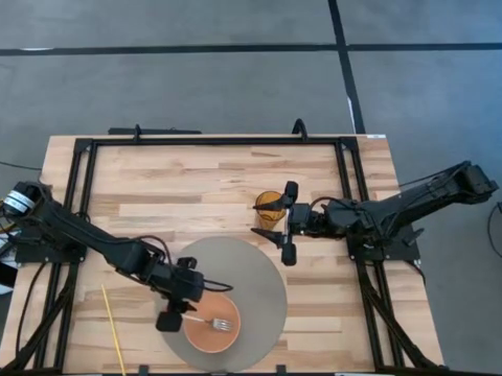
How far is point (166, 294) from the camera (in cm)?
75.7
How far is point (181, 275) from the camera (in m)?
0.677
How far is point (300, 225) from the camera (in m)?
0.691
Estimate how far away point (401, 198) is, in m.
0.725
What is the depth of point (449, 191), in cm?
68.4
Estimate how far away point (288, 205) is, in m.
0.776
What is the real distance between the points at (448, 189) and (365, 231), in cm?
18.3
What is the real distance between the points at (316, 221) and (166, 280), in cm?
35.0
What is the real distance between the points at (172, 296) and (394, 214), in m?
0.526
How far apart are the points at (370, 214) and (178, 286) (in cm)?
44.8
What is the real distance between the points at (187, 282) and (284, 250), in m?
0.220
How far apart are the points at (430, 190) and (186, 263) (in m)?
0.569
